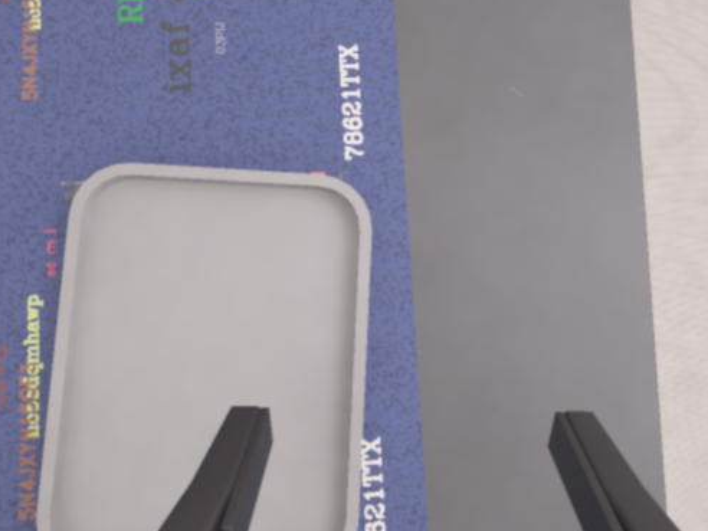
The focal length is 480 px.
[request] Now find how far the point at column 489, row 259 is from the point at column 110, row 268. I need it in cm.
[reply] Looks like 20.1 centimetres.
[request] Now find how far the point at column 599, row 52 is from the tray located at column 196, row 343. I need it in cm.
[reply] Looks like 27.9 centimetres.
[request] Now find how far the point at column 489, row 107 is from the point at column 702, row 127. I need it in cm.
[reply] Looks like 135.4 centimetres.
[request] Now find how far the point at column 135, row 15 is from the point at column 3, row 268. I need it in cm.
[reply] Looks like 15.3 centimetres.
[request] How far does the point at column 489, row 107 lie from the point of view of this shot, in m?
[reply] About 0.270 metres.
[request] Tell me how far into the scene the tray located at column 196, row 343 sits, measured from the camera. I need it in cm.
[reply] 24.9 centimetres or so.
